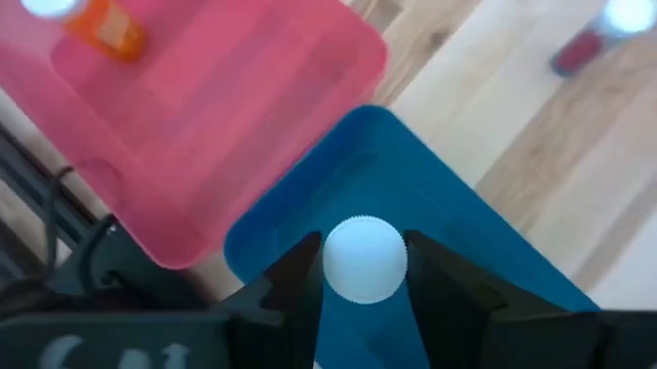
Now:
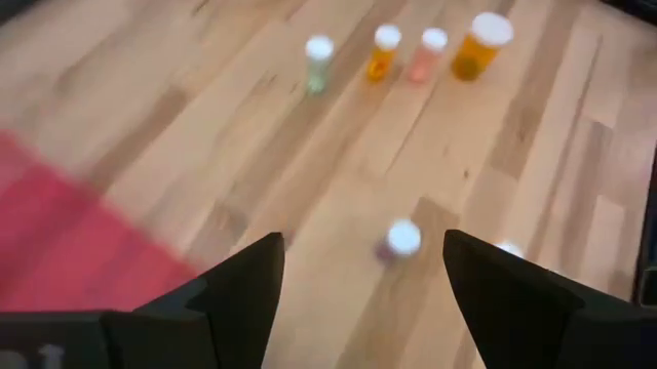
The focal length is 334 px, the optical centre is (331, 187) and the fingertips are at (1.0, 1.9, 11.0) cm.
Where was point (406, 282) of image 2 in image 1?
[588, 99]
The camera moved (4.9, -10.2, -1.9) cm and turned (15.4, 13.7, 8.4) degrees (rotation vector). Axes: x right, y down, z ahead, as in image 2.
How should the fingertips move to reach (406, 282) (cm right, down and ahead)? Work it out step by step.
Same point in image 1: (588, 99)
Lens distortion: small
Corrected for the turn = (588, 99) rotated by (-15.4, -13.7, -8.4) degrees = (465, 171)
Disparity in y = 171 - 282 = -111 px
Pixels from centre = 171 - 187 = -16 px
Depth = (focal length * move down - pixels from centre * move ahead) / disparity = (334 * (-10.2) - (-16) * (-1.9)) / (-111) = (-3406.8 - 30.4) / (-111) = -3437.2 / (-111) = 31.0 cm
Right of the camera = (x - centre x) * depth / focal length = (406 - 331) * 31.0 / 334 = 7.0 cm
Down from the camera = (y - centre y) * depth / focal length = (282 - 187) * 31.0 / 334 = 8.8 cm
From the fingertips = (right, down, depth) - fingertips = (7.0, 8.8, 31.0) - (1.0, 1.9, 11.0) = (6.0, 6.9, 20.0) cm
Would closing now pinch that exact spot? no
